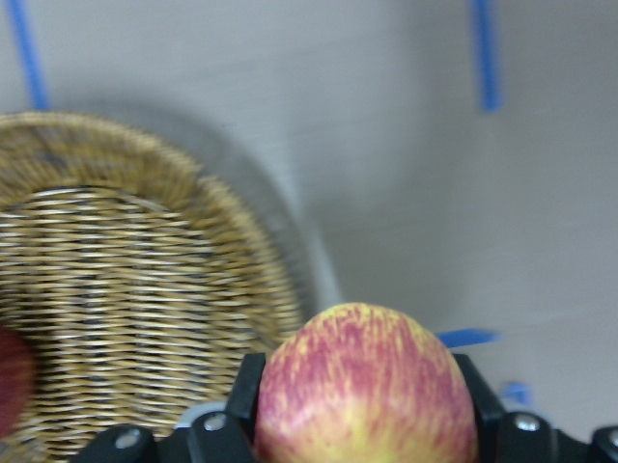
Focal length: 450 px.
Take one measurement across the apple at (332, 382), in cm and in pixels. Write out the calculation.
True size ≈ 5.5 cm
Endpoints: (261, 382), (464, 382)
Size in the image = 464 − 261 = 203 px
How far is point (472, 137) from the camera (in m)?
0.231
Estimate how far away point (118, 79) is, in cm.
23.6
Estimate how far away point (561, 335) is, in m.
0.249
